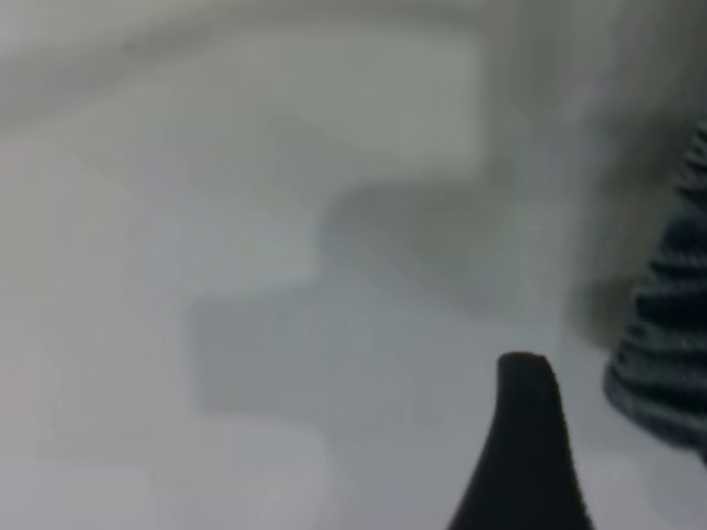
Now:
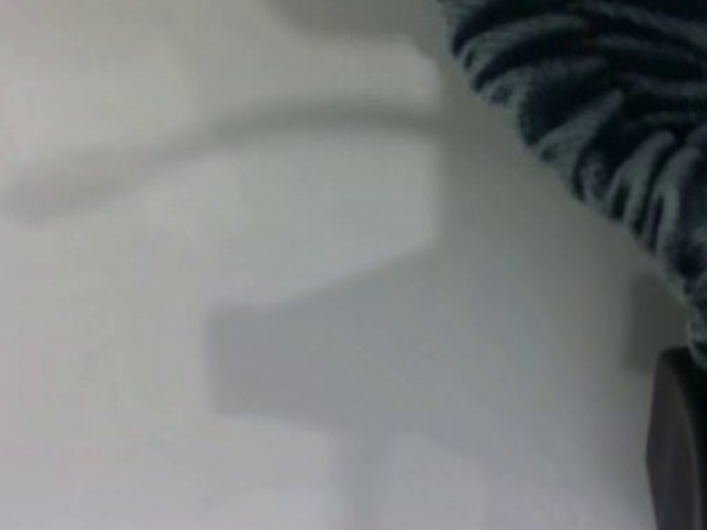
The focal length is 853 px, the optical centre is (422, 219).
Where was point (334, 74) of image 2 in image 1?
out of view
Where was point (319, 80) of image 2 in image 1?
out of view
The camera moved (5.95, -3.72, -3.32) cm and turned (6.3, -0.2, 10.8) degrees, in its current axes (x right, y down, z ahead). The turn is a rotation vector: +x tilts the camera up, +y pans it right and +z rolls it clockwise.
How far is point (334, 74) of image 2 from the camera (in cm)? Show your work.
In image 1: out of view, so can't triangulate
Depth ≈ 16.9 cm
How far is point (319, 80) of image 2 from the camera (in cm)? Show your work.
In image 1: out of view, so can't triangulate
Depth ≈ 16.9 cm
